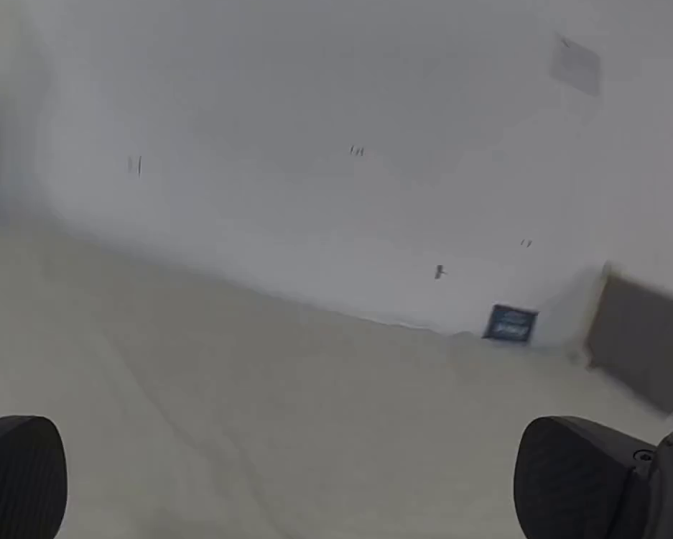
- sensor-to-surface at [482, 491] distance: 497 millimeters
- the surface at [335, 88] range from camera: 1109 millimeters
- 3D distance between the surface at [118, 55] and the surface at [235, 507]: 1263 millimeters
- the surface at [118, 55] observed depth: 1034 millimeters
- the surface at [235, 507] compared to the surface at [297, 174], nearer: the surface at [235, 507]
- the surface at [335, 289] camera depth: 1226 millimeters
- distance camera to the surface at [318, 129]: 1130 millimeters
